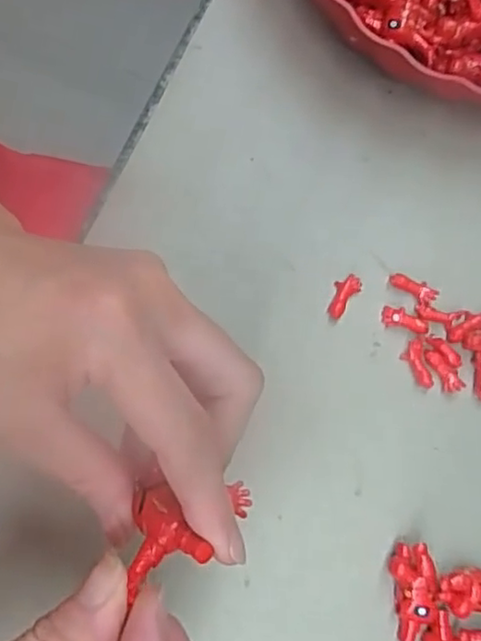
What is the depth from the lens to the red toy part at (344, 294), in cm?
31.0
